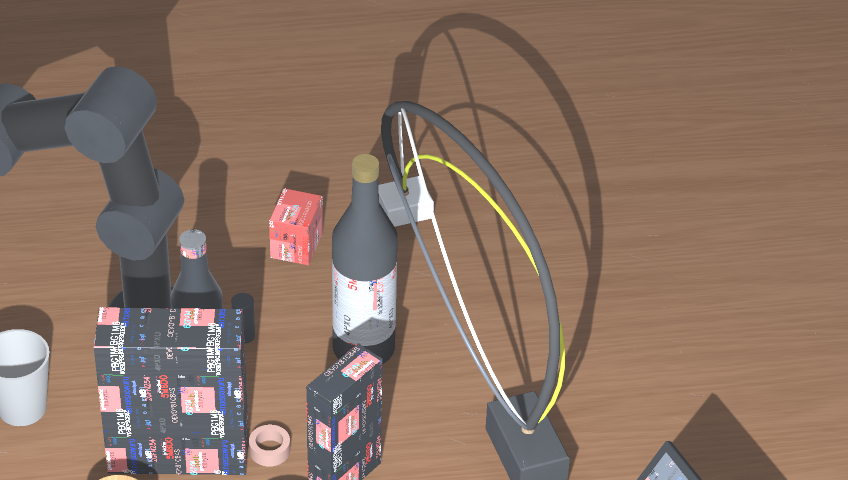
<question>Which one is more in the foreground, the spot at pixel 26,71 or the box @ 345,417?</question>
<answer>box @ 345,417</answer>
<question>How far does the spot at pixel 371,347 lie from the point of view of this shot? Report lengths in feet. Digits only.</question>
<answer>8.9</answer>
<question>What is the depth value of the spot at pixel 39,411? Report lengths in feet. Digits only.</question>
<answer>8.7</answer>
